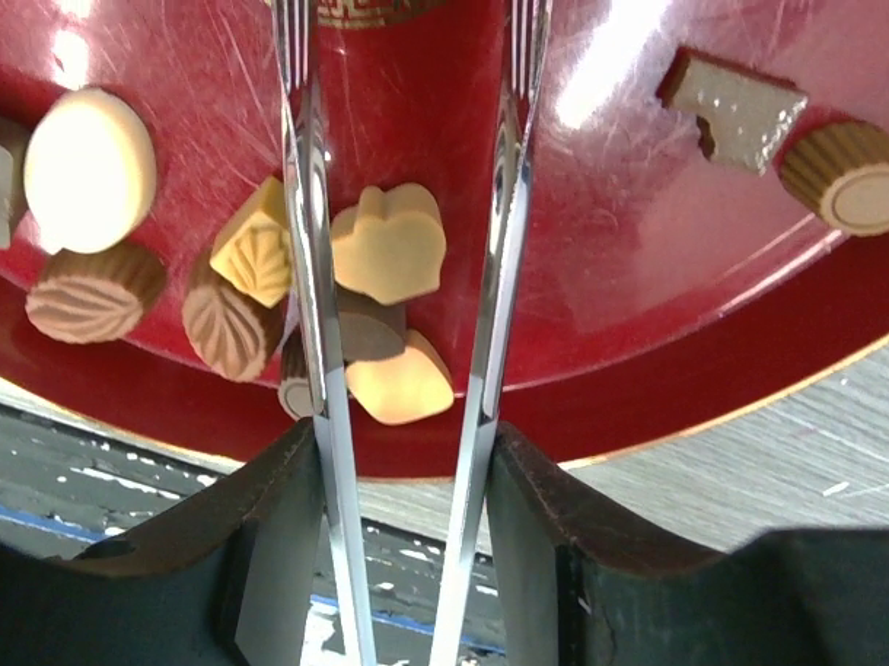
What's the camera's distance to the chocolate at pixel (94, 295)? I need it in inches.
The camera is 6.1 in from the chocolate at pixel (94, 295).
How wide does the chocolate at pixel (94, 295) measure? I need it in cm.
2.3 cm wide.
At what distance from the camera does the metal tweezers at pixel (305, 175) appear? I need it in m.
About 0.108 m.
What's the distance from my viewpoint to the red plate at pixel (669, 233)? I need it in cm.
Somewhere near 15.3 cm.
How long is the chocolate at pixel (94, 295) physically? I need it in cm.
I'd say 3.3 cm.
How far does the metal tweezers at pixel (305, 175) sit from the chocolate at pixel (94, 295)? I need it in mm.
Just about 79 mm.
